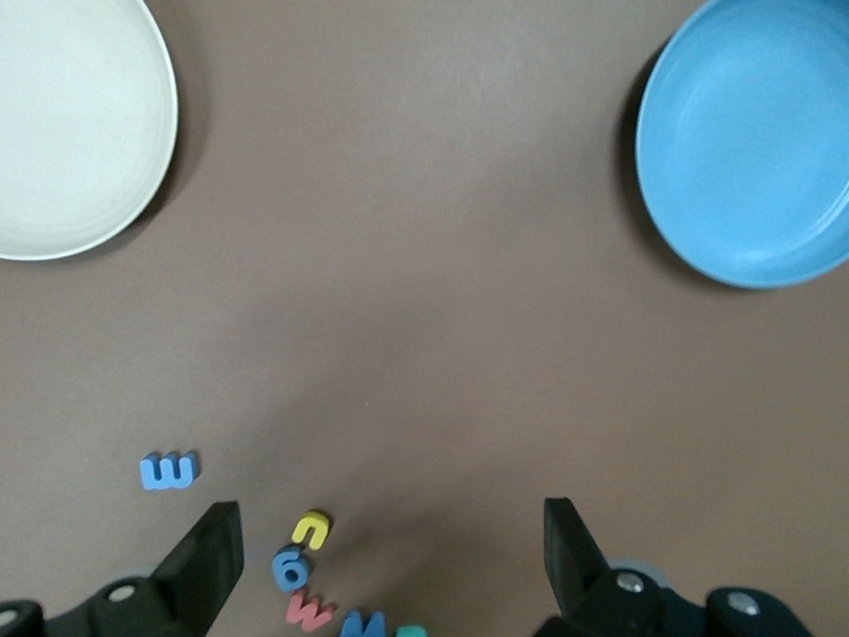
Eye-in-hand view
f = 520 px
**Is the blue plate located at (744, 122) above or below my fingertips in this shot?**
above

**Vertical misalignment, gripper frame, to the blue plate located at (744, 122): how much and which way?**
17.3 centimeters up

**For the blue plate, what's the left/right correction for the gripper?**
23.2 centimeters right

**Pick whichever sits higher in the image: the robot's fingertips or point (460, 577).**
the robot's fingertips

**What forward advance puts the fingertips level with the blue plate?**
around 20.7 centimeters

